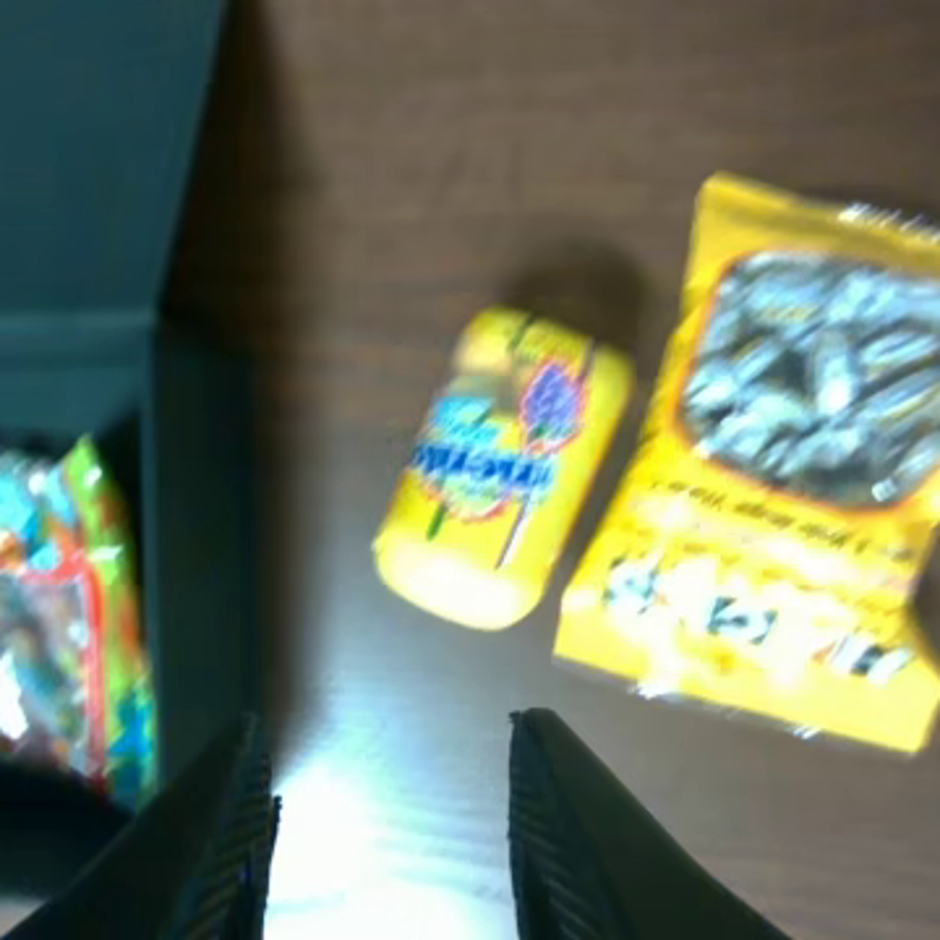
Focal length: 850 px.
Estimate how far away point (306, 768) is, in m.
0.33
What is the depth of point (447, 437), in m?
0.26
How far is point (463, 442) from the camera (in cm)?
25.7
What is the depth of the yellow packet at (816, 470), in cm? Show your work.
Real span ≈ 16.2 cm
Edge pixels: (736, 707), (901, 220)
Apparent span = √((901 − 736)² + (707 − 220)²) = 514 px
Distance from the camera = focal length × real span / apparent span = 850 × 16.2 / 514 = 26.8 cm
